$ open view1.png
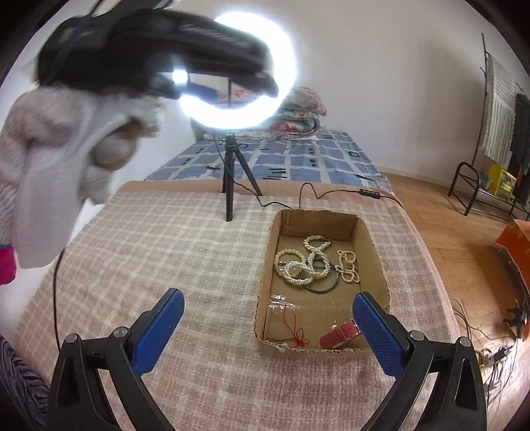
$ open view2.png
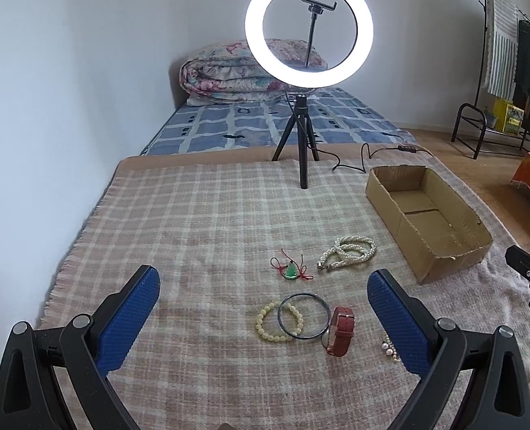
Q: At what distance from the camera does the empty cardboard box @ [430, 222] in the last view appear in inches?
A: 17.0
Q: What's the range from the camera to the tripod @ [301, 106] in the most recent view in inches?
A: 19.8
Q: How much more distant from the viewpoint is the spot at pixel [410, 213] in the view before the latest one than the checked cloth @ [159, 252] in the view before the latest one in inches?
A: 27.0
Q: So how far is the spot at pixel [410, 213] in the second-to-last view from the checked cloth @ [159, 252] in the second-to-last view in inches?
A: 53.6
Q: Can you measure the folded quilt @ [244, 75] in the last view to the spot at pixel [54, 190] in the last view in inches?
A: 40.4
